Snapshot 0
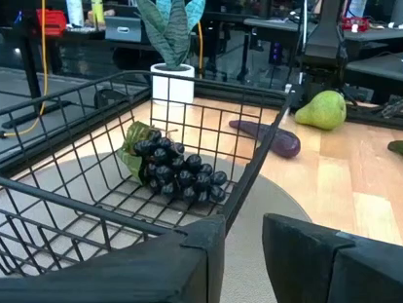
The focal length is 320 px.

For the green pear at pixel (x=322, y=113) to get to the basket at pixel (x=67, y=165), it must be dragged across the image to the left.
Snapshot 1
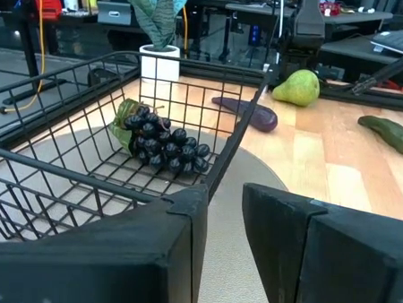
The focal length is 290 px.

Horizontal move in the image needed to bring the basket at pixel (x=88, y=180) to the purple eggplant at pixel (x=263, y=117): right.
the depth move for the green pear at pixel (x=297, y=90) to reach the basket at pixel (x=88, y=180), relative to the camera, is closer
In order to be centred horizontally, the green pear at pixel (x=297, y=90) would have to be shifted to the left.
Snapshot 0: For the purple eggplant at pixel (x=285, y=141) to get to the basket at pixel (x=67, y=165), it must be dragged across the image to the left.
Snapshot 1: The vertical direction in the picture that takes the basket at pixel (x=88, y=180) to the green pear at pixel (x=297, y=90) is up.
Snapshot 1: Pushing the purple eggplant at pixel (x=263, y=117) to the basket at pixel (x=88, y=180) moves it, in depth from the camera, closer
